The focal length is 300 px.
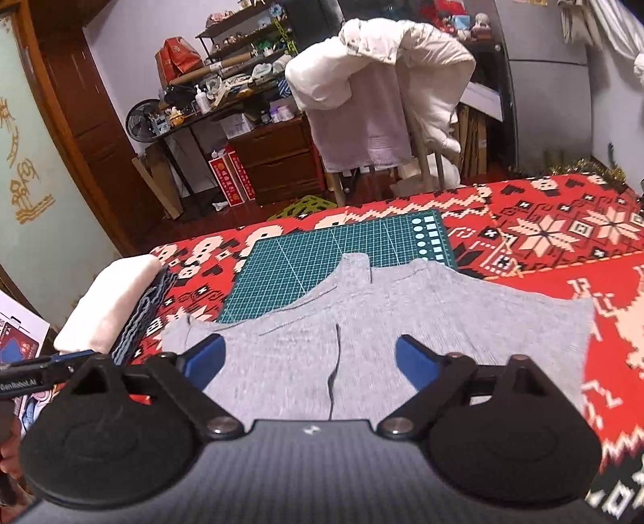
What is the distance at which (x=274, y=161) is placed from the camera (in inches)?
68.89

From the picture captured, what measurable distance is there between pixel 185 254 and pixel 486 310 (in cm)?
54.4

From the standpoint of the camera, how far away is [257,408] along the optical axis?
24.6 cm

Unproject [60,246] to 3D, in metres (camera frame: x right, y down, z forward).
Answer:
(-1.358, -0.100, 1.191)

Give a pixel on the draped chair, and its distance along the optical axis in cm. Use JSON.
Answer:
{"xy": [382, 88], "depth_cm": 69.4}

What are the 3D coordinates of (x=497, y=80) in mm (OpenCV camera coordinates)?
(919, -910, 1043)

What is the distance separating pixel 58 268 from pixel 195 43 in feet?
5.724

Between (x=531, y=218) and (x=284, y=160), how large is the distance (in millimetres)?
1576

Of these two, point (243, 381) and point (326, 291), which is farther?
point (326, 291)

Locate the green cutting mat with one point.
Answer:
(342, 249)

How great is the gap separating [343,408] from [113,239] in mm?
1817

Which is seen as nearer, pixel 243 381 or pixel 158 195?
pixel 243 381

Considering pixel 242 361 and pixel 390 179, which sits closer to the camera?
pixel 242 361

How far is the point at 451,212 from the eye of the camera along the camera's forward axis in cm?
40.3

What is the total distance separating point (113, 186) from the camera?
6.656 feet

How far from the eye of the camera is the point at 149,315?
42.8 centimetres

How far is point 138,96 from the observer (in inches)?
76.35

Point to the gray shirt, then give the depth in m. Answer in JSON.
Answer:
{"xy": [442, 314], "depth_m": 0.264}

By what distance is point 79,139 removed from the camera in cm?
167.8

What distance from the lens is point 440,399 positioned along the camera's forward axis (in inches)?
2.44
